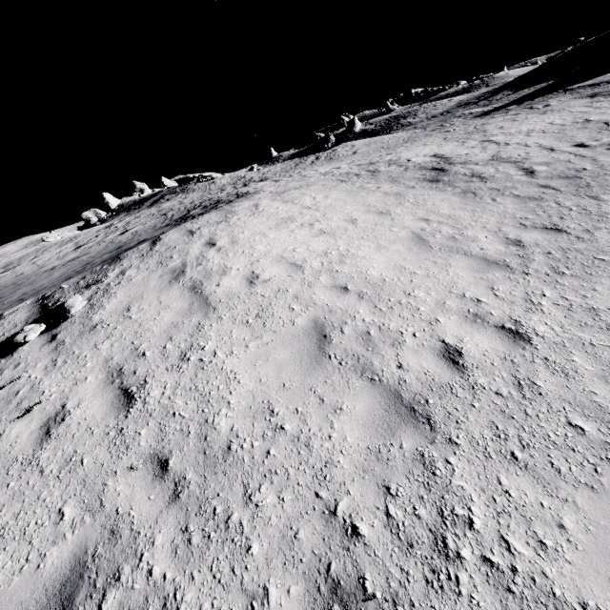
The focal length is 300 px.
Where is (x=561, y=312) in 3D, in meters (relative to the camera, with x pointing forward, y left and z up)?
(4.83, -4.07, -0.11)

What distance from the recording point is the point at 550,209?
7.85 m

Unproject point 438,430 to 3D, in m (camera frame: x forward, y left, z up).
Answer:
(3.59, -1.57, -1.47)

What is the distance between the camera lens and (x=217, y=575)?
285 centimetres

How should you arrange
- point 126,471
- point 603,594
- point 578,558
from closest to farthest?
1. point 603,594
2. point 578,558
3. point 126,471

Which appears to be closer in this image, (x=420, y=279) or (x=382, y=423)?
(x=382, y=423)

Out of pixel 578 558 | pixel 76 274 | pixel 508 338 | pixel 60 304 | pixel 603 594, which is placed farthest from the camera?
pixel 76 274

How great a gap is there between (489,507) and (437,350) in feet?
6.72

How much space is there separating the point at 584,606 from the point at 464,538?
2.77 ft

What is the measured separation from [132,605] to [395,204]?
1049cm

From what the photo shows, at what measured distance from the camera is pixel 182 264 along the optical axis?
7.74 m

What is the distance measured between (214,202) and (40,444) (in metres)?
16.5

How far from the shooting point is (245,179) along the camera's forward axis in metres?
32.1

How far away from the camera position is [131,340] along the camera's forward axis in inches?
223

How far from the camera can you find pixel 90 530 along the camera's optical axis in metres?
3.29

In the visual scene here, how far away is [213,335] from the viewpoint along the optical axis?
5457mm

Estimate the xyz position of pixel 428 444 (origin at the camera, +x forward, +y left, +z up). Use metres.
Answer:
(3.47, -1.41, -1.59)

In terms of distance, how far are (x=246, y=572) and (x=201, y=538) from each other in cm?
58

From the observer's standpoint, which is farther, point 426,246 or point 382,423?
point 426,246

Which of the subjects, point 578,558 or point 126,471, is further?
point 126,471

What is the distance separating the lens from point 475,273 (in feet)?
19.7

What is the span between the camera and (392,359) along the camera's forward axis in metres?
4.50

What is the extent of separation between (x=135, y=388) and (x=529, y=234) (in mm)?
8599
